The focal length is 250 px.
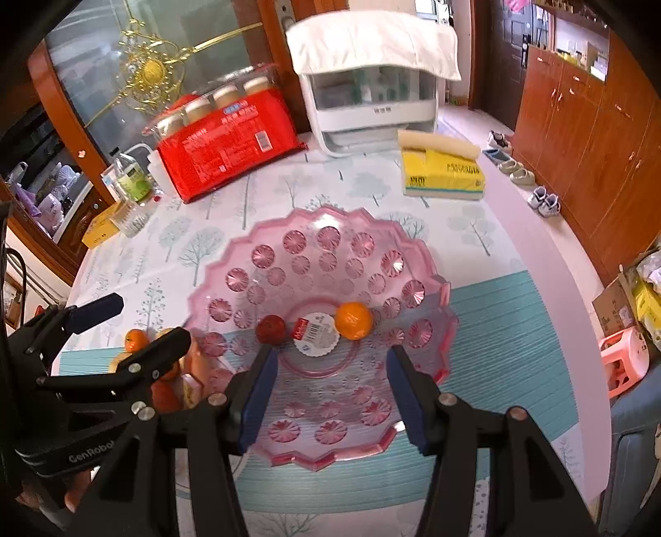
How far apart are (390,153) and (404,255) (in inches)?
12.14

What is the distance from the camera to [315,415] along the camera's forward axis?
8.37 inches

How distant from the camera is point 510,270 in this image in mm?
285

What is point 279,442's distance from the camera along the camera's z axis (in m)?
0.178

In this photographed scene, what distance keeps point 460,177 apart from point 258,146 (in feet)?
1.271

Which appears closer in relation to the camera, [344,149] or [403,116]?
[403,116]

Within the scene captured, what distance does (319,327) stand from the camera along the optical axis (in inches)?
11.32

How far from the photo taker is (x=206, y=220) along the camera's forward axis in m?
0.437

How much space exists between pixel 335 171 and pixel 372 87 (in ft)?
0.593

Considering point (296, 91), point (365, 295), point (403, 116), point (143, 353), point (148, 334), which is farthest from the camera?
point (296, 91)

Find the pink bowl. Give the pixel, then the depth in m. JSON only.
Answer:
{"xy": [247, 264], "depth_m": 0.298}

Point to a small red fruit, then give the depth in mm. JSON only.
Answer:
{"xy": [271, 329], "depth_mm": 268}

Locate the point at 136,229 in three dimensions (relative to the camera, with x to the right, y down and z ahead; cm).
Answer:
(-48.1, -13.7, 47.7)

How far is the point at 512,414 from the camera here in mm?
58

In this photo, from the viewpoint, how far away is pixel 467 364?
24.0 cm

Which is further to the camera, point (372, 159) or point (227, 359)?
point (372, 159)

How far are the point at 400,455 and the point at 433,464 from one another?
3.7 cm

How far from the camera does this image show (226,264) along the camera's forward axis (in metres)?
0.286

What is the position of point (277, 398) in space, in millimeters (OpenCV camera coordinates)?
(-55, 117, 235)

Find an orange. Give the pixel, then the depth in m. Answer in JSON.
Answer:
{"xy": [353, 320], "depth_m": 0.250}
